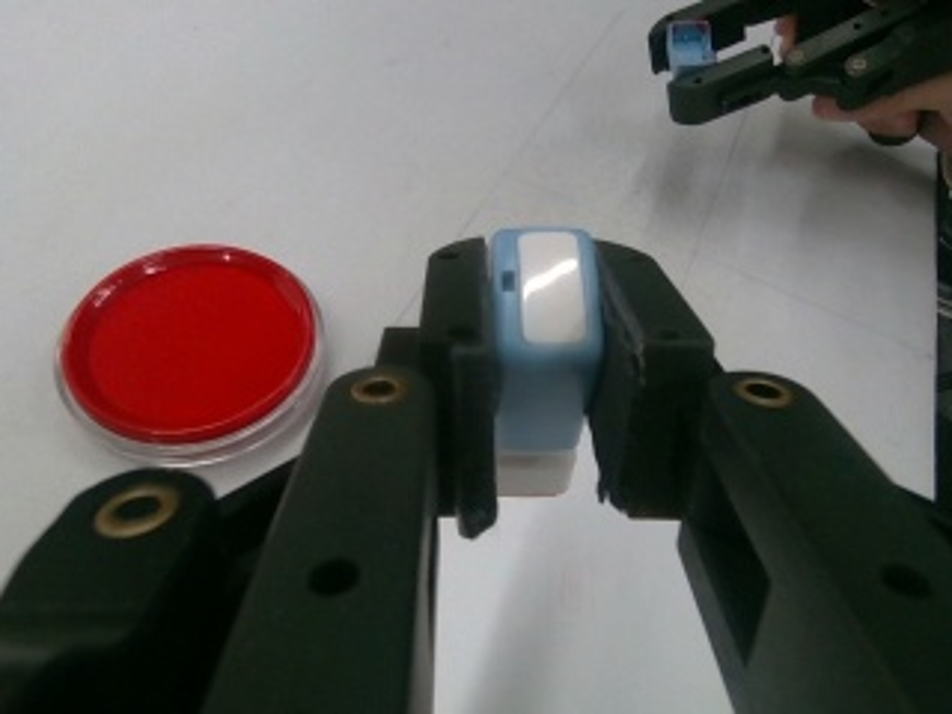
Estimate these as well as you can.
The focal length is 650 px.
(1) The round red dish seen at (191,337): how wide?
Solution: 7.4 cm
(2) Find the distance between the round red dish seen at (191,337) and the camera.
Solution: That's 20.5 cm.
